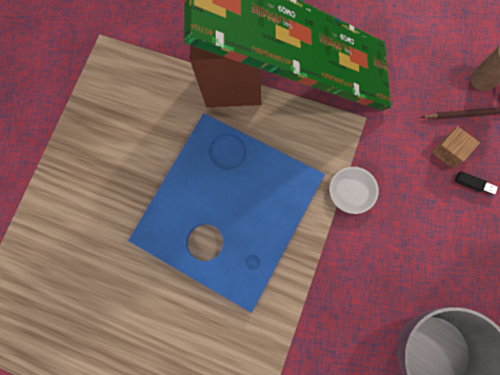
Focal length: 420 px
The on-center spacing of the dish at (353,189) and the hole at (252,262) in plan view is 5.3 inches.
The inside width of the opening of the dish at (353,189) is 1.9 inches.
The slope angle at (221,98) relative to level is 90 deg.
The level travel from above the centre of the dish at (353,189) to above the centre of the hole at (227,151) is 5.7 inches.
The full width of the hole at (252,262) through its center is 0.6 inches.
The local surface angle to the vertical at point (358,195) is 90 deg.
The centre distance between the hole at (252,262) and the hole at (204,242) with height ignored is 2.2 inches.
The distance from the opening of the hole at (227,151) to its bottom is 0.2 inches.
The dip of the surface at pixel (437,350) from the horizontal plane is 0 deg.
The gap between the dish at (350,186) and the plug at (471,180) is 3.3 inches.
